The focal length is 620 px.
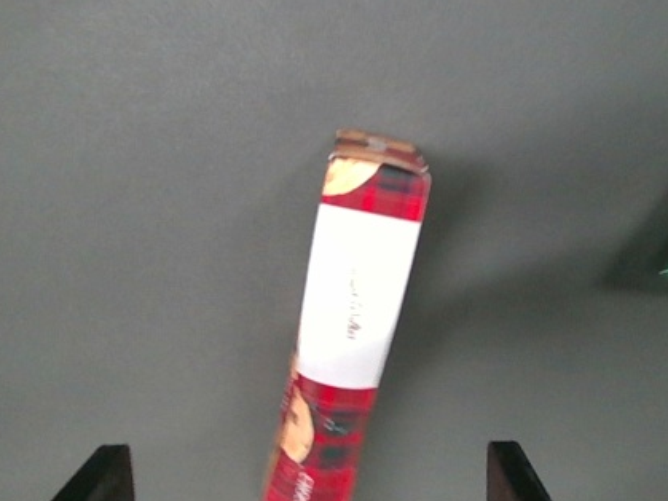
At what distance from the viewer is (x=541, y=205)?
0.299 metres

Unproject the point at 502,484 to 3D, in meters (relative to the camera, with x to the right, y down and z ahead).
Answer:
(0.036, 0.049, 0.129)

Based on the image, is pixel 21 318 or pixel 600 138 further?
pixel 21 318

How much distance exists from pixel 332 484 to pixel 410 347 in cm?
9.7

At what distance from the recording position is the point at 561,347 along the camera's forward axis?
321mm

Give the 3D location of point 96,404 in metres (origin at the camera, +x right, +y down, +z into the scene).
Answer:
(-0.138, 0.089, 0.362)

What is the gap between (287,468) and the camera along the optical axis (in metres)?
0.258

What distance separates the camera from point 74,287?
0.343 metres

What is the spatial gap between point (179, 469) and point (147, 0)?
259 millimetres

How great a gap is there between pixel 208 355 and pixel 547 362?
0.184 metres

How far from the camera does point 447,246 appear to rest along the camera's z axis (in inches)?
12.21

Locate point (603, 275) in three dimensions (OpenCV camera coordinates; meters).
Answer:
(0.135, 0.012, 0.305)

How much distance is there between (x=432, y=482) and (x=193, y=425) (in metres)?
0.142

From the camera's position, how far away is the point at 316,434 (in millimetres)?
249

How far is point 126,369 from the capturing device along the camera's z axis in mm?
354

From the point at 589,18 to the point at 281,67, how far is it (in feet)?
0.472

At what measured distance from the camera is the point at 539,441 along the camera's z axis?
0.339 meters

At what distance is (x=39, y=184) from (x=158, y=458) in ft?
0.558

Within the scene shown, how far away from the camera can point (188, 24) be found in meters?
0.296
